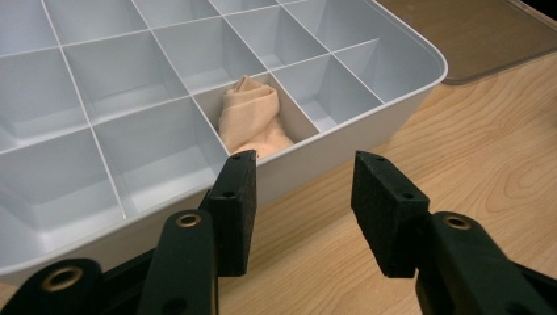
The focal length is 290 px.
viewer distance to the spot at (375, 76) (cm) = 28
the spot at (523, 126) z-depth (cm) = 31
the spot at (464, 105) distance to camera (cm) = 32
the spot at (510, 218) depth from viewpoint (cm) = 24
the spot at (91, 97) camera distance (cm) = 24
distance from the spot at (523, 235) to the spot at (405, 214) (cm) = 24
